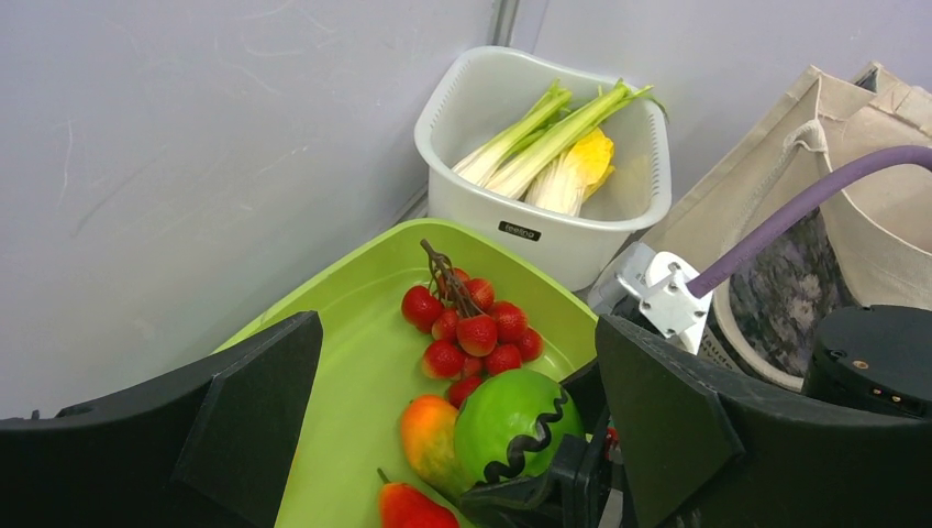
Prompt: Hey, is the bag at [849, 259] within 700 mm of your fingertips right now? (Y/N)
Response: Y.

